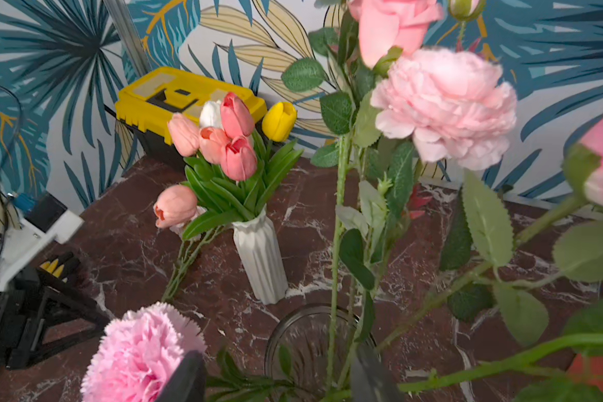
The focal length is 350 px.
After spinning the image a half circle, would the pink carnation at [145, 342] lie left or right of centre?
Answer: right
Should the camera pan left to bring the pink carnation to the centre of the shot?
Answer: yes
